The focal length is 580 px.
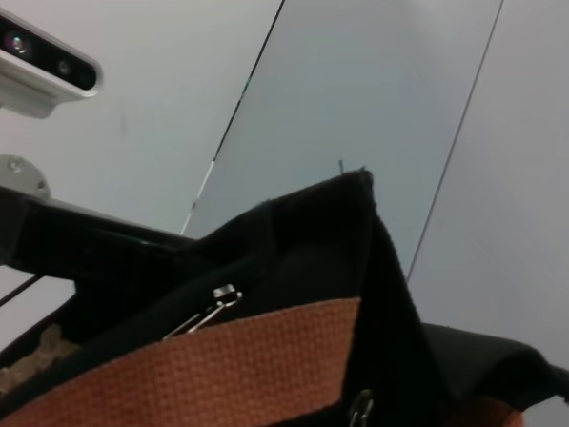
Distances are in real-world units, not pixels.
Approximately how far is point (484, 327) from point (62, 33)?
1.948 ft

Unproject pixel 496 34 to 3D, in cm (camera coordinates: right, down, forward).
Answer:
(24.8, -21.0, 68.5)

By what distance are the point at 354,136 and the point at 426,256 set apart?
0.201 m

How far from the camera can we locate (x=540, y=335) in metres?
0.538

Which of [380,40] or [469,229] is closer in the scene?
[469,229]

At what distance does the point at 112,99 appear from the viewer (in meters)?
0.776

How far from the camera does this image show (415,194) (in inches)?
26.50

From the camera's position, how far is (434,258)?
2.061ft

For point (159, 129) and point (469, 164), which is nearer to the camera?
point (469, 164)

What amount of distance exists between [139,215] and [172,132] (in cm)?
13.0

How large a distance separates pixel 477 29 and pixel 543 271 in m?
0.310

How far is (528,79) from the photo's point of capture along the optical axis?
642 millimetres

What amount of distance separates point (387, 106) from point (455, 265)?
0.235m

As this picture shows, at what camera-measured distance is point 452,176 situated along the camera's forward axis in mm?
652

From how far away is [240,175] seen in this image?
852mm

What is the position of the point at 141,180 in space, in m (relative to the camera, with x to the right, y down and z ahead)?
(-0.204, -0.047, 0.824)

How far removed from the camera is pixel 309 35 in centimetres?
86.9

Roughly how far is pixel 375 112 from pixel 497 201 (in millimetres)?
209

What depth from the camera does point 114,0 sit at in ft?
2.476

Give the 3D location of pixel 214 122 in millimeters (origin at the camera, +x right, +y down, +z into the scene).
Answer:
(-107, -141, 892)
